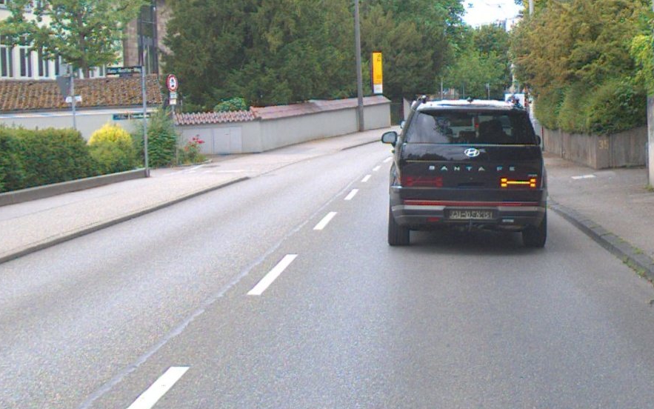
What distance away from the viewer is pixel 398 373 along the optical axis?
755cm

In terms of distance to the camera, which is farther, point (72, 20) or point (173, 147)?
point (72, 20)

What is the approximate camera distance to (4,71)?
53.6 meters

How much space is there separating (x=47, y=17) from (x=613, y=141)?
3133 centimetres

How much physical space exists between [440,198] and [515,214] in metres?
0.85

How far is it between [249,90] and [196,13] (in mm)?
4907

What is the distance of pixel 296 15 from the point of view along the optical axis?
191ft

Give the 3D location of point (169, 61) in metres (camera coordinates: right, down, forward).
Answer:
(-7.91, -6.89, 61.35)

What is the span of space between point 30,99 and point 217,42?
59.4 ft

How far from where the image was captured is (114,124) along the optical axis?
44225 millimetres

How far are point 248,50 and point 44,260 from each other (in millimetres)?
46017

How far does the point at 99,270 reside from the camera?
46.9ft

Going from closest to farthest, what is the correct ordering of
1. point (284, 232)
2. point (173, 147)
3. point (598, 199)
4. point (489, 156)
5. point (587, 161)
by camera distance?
point (489, 156), point (284, 232), point (598, 199), point (587, 161), point (173, 147)

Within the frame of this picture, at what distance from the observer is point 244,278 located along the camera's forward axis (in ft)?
39.8

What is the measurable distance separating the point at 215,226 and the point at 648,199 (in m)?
7.42

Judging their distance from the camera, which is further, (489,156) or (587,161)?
(587,161)

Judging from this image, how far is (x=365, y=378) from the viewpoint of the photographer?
745cm

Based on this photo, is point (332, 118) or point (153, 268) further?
point (332, 118)

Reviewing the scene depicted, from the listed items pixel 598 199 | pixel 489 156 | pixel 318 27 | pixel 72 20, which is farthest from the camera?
pixel 318 27

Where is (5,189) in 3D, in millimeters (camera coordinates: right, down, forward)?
(-6466, -321, 25218)

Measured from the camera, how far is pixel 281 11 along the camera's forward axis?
194 feet

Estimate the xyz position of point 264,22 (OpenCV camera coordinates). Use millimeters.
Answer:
(-3014, -8401, 58312)

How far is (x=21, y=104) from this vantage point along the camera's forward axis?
4550 cm
